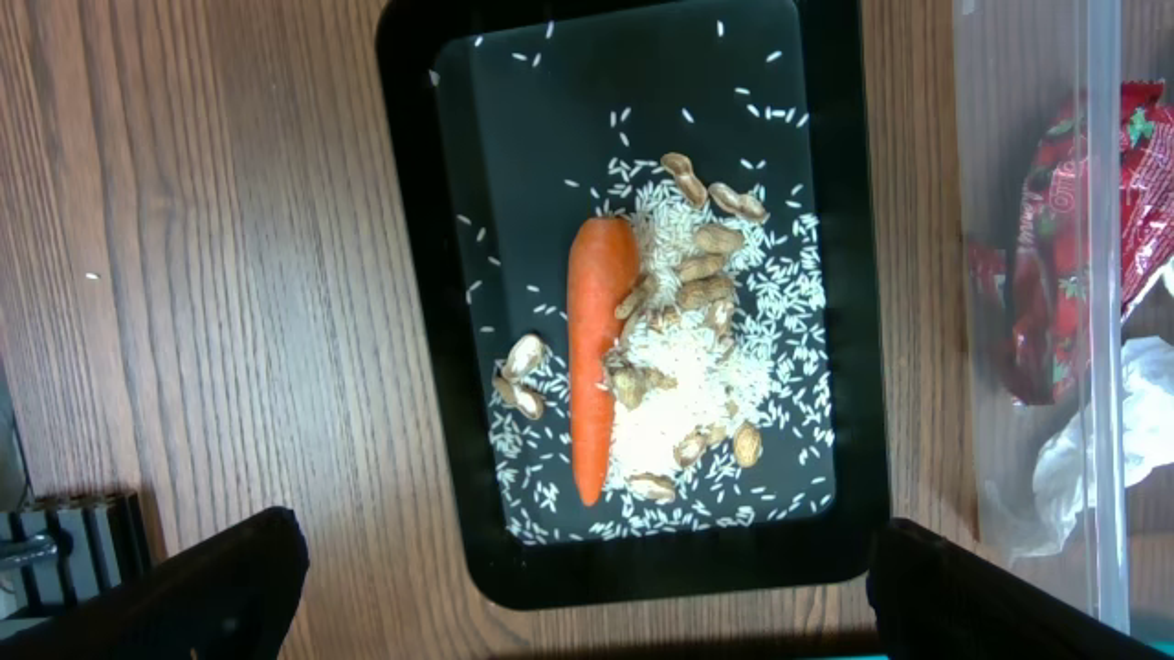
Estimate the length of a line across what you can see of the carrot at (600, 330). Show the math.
Physical size ≈ 13.7 cm
Edges: (592, 505), (606, 219)
Apparent size = √((606 − 592)² + (505 − 219)²) = 286 px
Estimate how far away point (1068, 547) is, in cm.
26.7
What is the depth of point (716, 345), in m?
0.27
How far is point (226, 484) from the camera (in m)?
0.31
